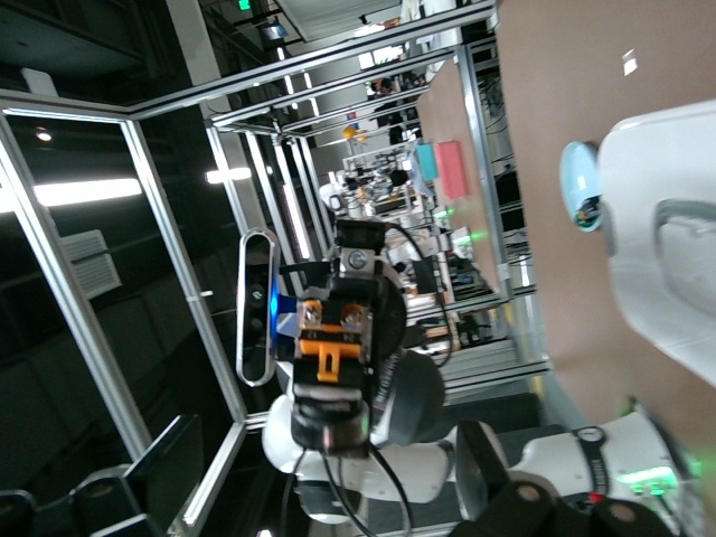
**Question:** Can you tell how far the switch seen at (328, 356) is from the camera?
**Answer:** From where the picture was taken, the switch seen at (328, 356) is about 28.4 cm away.

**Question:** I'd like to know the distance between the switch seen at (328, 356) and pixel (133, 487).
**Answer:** From the switch seen at (328, 356) to pixel (133, 487) it is 17.6 cm.

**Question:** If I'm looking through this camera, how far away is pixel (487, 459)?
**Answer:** The z-distance from the camera to pixel (487, 459) is 11.9 cm.

